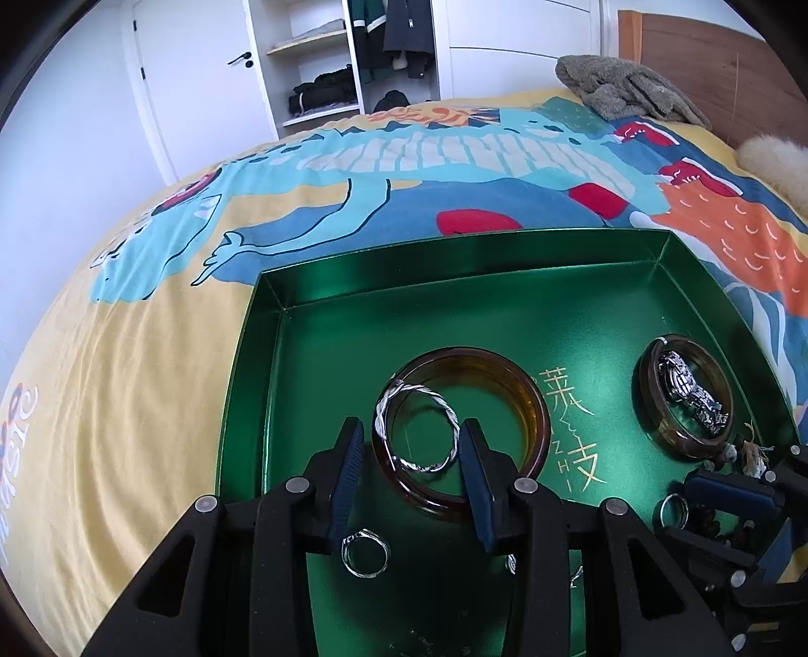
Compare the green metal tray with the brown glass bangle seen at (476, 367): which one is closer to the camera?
brown glass bangle
